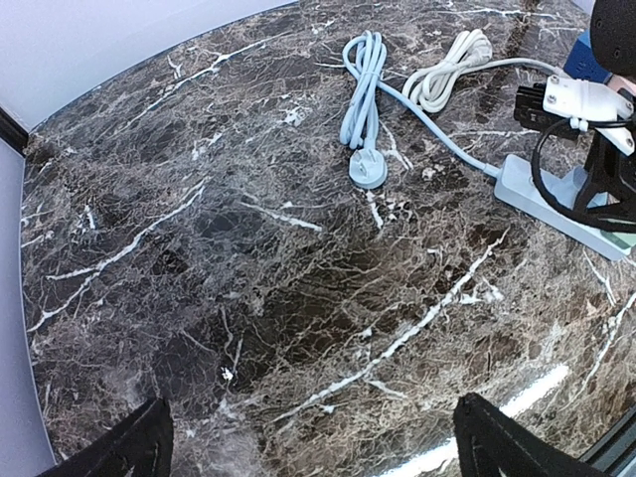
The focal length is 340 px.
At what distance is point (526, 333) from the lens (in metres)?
0.260

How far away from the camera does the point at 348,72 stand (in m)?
0.386

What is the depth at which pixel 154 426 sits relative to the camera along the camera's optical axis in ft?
0.260

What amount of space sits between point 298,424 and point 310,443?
0.019 meters

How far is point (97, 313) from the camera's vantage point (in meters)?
0.302

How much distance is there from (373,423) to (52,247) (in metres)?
0.404

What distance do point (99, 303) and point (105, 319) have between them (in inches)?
0.77

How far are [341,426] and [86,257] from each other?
0.315 metres

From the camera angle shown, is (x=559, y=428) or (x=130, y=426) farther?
(x=559, y=428)

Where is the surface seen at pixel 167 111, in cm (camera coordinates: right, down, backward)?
(-18.2, -16.3, -39.1)

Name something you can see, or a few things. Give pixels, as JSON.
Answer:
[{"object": "light blue cable", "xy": [363, 89]}, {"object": "white coiled cable", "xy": [452, 70]}]

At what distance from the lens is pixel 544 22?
0.423 metres

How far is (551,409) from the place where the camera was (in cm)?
23.1

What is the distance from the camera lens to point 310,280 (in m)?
0.297

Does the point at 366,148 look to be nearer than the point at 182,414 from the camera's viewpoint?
No

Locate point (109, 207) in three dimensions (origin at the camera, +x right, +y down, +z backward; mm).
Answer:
(-231, -37, -347)

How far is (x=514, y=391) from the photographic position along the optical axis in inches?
9.56

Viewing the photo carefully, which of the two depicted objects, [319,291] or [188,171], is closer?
[319,291]
